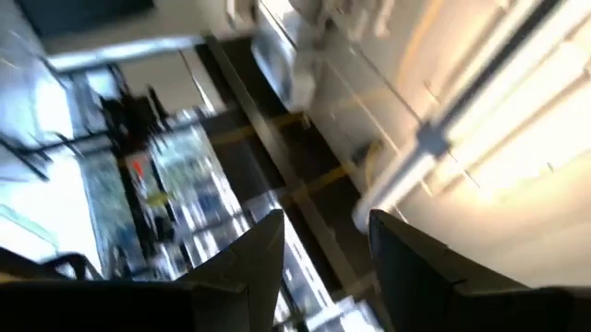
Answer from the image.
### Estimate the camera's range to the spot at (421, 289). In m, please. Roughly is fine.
0.07 m from the camera.

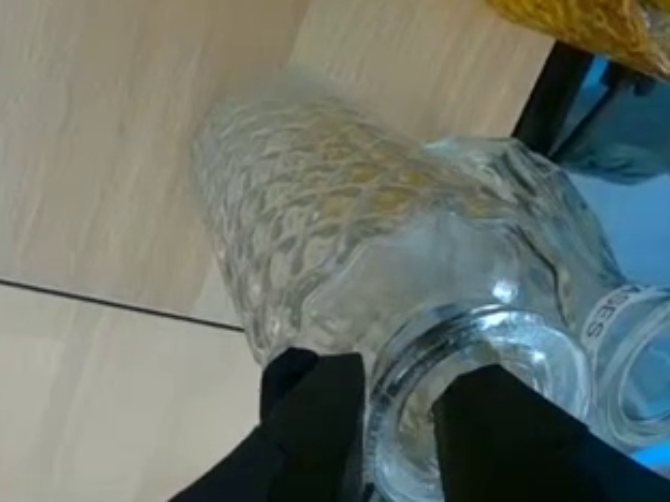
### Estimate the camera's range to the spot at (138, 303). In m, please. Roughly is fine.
0.22 m from the camera.

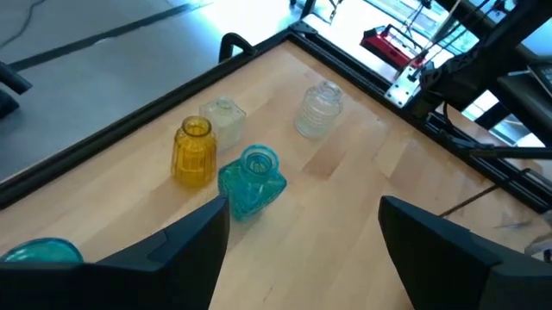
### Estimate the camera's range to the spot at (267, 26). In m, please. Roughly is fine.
2.47 m from the camera.

